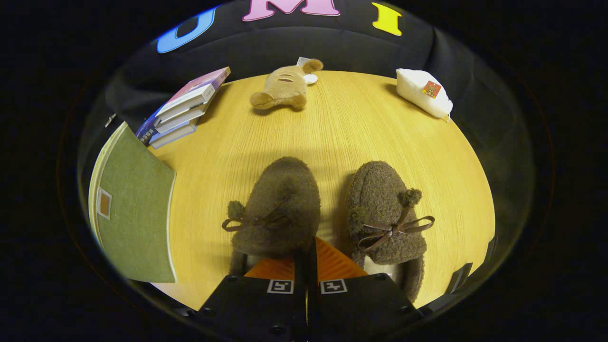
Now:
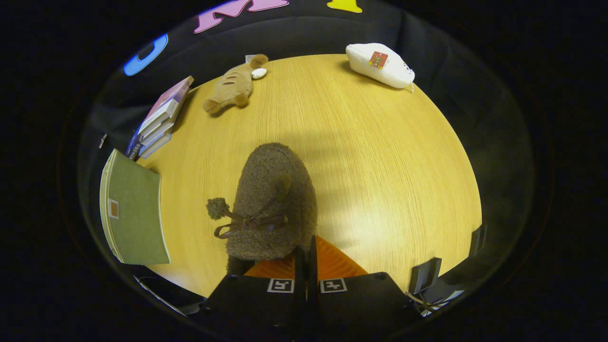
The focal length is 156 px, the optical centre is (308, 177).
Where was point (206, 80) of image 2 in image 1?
[242, 77]
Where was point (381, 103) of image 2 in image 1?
[427, 130]
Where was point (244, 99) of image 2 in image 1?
[303, 102]
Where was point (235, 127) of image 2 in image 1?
[292, 130]
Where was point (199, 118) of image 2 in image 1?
[237, 113]
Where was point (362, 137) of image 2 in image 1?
[421, 160]
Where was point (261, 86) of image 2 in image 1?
[311, 93]
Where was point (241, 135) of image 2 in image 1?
[301, 139]
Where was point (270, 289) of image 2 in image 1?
on the gripper
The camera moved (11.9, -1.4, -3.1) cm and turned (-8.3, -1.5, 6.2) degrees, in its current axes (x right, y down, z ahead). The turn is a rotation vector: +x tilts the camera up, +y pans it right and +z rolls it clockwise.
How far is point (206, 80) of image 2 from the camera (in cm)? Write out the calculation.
Match in image 1: (242, 77)
Lens distortion: too large to triangulate
Depth: about 44.0 cm
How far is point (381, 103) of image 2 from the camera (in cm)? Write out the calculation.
Match in image 1: (427, 130)
Lens distortion: too large to triangulate
Depth: about 27.8 cm
